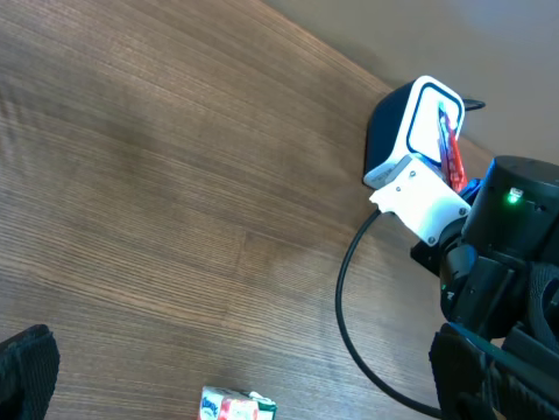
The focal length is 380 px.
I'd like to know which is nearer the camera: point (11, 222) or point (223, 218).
point (11, 222)
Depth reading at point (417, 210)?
37.0cm
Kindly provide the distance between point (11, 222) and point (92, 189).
6.4cm
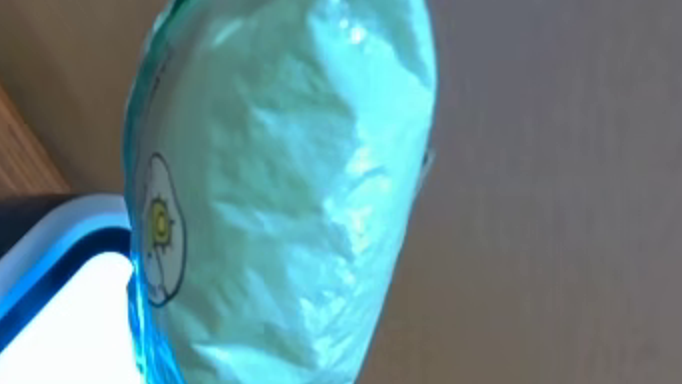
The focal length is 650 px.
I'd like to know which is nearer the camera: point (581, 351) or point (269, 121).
point (269, 121)
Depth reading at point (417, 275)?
26.1cm
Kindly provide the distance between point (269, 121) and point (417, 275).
20.4cm
